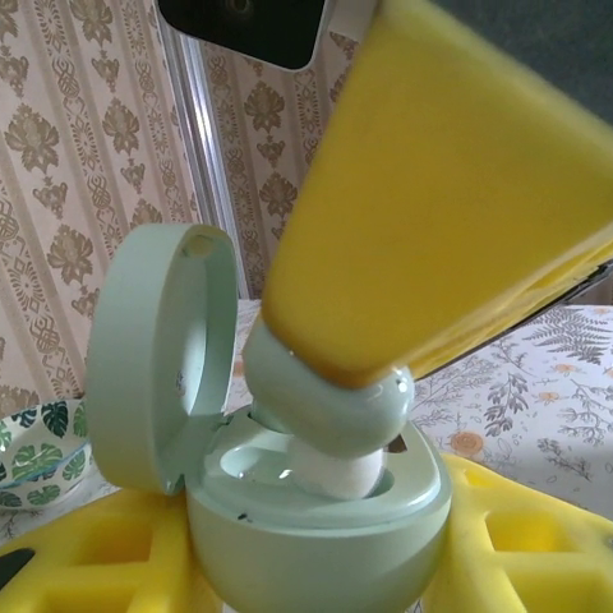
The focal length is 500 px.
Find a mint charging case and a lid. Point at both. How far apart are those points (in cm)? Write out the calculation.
Mint charging case: pixel (280, 548), depth ≈ 5.8 cm
Lid: pixel (156, 268), depth ≈ 6.0 cm
Gap across the image ≈ 3.6 cm
Depth gap = 6.0 − 5.8 = 0.2 cm
Distance = √(gap across the image² + depth gap²) = √(3.6² + 0.2²) = 3.6 cm
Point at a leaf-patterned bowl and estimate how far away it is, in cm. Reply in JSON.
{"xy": [28, 460], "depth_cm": 46.0}
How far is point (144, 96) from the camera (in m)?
0.708
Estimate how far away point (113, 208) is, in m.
0.659
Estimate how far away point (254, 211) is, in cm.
83.0
